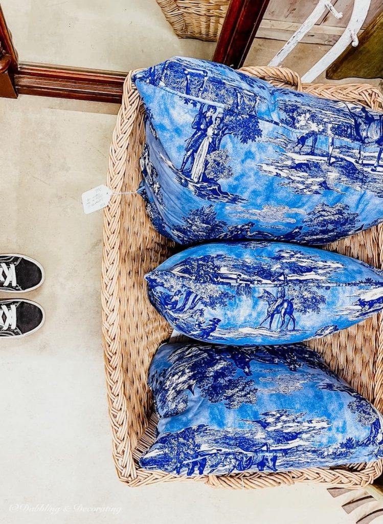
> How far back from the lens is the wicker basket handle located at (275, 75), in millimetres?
1210 mm.
